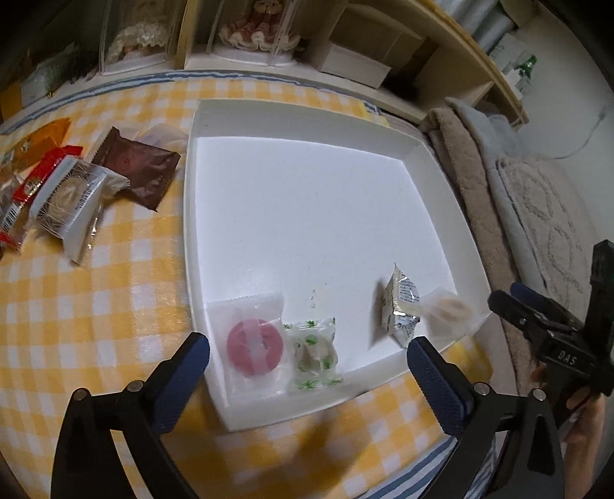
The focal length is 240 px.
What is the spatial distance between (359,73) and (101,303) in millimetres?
602

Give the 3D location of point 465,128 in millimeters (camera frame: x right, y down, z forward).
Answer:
(353, -317, 397)

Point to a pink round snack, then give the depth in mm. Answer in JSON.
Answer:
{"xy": [255, 347], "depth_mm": 171}

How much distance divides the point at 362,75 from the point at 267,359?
0.581 meters

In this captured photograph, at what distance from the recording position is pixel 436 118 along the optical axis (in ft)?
1.409

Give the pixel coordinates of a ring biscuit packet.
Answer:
(447, 307)

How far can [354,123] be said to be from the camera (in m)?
0.262

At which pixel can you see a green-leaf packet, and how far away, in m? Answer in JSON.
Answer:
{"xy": [314, 355], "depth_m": 0.183}

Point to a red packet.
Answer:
(34,180)

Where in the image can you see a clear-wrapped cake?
[71, 199]

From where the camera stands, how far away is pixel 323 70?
385 mm

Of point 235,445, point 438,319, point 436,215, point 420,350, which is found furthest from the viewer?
point 436,215

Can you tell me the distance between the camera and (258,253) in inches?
8.09

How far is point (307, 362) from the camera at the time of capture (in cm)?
17.9

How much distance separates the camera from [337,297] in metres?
0.219

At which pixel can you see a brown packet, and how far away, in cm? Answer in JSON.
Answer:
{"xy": [140, 169], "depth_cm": 16.6}

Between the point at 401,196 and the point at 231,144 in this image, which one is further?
the point at 401,196

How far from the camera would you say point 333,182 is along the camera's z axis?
0.878 ft

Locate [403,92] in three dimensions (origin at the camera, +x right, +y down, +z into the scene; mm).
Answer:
(279, -521, 543)

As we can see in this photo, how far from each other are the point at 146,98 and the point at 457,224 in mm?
443

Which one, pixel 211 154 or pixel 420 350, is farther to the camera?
pixel 211 154

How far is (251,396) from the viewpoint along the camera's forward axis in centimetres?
16.0

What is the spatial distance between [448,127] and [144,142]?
1.804ft
